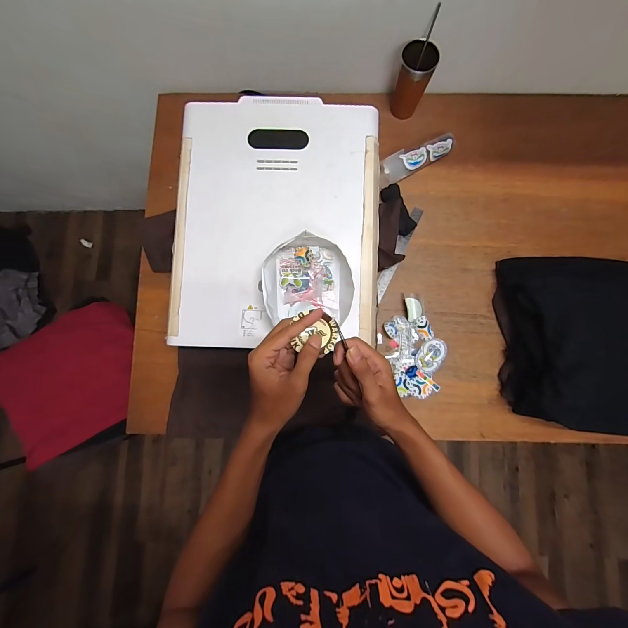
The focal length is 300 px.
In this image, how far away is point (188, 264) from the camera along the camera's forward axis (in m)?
0.583

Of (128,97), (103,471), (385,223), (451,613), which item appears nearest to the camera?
(451,613)

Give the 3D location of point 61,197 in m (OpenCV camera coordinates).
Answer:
(-1.364, -0.628, 1.605)

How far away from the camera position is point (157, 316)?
73.4cm

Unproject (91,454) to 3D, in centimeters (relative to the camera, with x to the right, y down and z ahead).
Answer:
(-100.5, 63.3, 134.1)

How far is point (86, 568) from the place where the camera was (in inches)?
53.79

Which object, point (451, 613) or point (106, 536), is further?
point (106, 536)

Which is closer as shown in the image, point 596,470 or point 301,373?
point 301,373

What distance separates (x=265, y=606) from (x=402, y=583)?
0.115 metres

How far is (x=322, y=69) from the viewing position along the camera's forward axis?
0.780m

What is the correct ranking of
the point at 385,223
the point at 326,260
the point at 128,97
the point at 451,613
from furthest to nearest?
the point at 128,97 → the point at 385,223 → the point at 326,260 → the point at 451,613

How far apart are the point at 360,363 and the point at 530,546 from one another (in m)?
1.767

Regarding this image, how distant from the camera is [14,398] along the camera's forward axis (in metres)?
0.882

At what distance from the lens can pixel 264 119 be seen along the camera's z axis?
610 mm

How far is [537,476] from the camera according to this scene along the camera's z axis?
142.0 centimetres

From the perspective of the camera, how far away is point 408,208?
75.2 centimetres

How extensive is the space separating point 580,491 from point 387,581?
5.908ft

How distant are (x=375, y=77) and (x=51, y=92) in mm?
1577

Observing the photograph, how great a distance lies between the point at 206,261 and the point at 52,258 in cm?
158.9

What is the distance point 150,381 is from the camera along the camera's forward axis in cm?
70.8

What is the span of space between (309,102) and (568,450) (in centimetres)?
183.0

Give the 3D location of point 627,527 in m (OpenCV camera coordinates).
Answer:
(1.510, 1.026, 1.429)
